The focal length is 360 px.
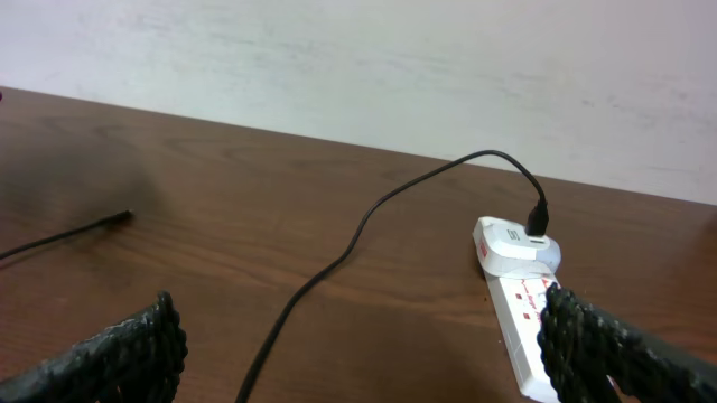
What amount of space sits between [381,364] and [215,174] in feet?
1.081

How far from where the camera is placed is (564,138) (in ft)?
1.902

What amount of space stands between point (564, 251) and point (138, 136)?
0.605 metres

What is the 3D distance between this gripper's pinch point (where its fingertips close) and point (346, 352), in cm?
19.5

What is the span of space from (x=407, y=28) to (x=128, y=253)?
0.452 metres

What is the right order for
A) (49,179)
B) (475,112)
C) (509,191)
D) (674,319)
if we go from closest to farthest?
(674,319) → (49,179) → (509,191) → (475,112)

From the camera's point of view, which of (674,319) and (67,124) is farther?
(67,124)

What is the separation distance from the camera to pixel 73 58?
593mm

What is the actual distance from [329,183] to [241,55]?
257 millimetres

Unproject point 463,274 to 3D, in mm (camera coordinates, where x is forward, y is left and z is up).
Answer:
(362, -108, -75)

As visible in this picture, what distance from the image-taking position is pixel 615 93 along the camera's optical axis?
537mm

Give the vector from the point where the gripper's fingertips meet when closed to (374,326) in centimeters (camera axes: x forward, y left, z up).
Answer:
(20.1, -1.6, -6.8)

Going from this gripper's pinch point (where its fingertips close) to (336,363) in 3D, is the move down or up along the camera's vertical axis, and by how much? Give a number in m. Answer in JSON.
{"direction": "down", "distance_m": 0.084}

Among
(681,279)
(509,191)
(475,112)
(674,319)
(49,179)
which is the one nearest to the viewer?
(674,319)

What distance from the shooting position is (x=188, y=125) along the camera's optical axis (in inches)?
23.63

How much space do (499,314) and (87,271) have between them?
0.358 metres

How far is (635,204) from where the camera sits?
53.4 centimetres

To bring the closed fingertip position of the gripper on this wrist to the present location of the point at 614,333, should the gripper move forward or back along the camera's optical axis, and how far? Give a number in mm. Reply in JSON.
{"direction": "back", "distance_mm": 24}

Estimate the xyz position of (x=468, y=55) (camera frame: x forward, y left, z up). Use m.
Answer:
(0.533, -0.167, 0.213)

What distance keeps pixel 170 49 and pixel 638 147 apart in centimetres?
75.6

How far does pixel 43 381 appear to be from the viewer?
6.1 cm

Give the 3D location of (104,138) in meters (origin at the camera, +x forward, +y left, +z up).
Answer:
(0.528, 0.367, 0.090)

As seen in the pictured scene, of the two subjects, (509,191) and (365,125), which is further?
(365,125)

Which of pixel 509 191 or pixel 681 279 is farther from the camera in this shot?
pixel 509 191

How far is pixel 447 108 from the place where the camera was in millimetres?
575

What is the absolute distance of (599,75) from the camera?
528mm

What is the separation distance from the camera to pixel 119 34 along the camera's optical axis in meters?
0.566
